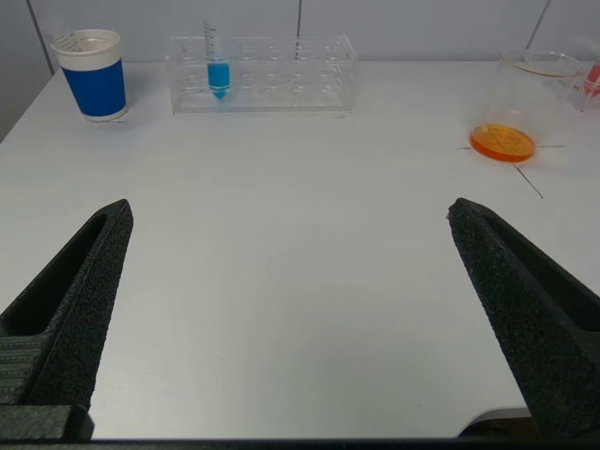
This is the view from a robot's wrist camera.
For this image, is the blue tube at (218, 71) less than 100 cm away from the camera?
Yes.
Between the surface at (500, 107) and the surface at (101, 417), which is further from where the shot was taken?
surface at (500, 107)
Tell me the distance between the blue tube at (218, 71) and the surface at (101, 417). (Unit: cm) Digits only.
42.1
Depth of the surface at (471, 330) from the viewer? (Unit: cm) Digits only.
35.2
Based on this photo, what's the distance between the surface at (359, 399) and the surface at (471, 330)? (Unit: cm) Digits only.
11.9
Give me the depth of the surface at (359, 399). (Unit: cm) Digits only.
30.0
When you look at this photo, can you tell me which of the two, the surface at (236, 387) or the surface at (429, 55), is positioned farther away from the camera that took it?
surface at (429, 55)
